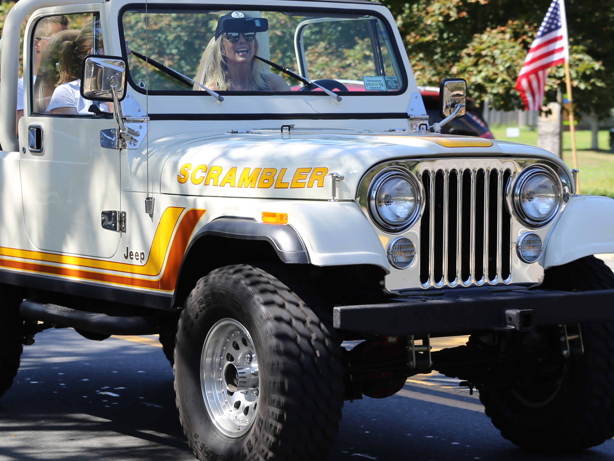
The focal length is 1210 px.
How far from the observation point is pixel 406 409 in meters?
7.02

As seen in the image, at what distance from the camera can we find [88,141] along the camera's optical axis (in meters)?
6.15

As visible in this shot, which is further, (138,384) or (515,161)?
(138,384)

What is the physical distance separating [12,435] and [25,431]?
0.12 meters

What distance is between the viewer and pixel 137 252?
5876 millimetres

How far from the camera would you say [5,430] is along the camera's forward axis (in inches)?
251

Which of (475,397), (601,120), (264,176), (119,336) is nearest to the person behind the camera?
(264,176)

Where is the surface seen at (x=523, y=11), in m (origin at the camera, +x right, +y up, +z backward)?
(3.81, 3.85, -21.53)

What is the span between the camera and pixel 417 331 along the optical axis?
16.0 feet

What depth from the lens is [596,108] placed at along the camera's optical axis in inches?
869

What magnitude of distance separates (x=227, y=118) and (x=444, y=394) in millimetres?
2330

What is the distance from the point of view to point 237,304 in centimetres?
514

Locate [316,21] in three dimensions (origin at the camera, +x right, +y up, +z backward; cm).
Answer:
(6, 120, -696)

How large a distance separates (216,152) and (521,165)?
1.38 m

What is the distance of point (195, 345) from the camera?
5444 millimetres

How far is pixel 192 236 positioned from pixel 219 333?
1.53 ft

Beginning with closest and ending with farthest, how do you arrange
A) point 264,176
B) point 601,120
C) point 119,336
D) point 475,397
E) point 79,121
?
point 264,176, point 79,121, point 475,397, point 119,336, point 601,120

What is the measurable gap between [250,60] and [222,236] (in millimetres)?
1577

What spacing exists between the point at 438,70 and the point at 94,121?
1589 centimetres

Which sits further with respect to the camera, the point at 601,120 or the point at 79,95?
the point at 601,120

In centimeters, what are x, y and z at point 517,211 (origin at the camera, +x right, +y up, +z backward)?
(95, 9, -551)

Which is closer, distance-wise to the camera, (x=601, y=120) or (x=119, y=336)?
(x=119, y=336)

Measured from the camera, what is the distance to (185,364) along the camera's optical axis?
18.0 feet
